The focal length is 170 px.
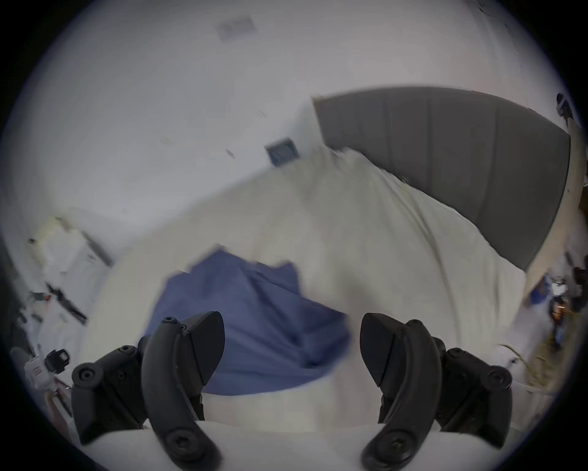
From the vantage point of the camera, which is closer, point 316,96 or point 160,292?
point 160,292

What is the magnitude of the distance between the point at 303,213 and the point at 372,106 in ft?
1.391

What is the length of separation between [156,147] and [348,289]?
128.3 centimetres

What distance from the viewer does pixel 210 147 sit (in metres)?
0.918

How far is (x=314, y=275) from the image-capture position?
368 mm

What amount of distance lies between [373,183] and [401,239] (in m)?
0.236

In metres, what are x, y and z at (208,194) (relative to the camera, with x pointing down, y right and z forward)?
(-0.280, -0.586, 1.081)

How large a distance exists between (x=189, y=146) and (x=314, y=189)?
2.856 feet

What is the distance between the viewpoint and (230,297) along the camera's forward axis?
0.362 m

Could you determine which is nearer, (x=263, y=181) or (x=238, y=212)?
(x=238, y=212)

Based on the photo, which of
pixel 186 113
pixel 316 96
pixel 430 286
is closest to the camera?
pixel 430 286

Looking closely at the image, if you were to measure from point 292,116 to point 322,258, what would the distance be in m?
0.983

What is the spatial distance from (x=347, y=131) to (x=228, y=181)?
800 millimetres

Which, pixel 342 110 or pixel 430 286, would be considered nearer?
pixel 430 286

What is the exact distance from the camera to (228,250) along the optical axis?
52.9 cm

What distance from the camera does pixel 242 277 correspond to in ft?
1.287

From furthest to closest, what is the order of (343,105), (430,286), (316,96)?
(316,96)
(343,105)
(430,286)

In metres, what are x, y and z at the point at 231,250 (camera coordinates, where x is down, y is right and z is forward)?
(0.047, -0.195, 0.523)

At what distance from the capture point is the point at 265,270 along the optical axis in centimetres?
39.6

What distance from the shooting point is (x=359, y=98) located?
0.459 metres

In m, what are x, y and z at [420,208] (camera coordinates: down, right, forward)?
(-0.069, 0.315, 0.356)

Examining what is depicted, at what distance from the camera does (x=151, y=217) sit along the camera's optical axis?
102.0 cm

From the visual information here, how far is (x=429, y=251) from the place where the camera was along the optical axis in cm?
28.8
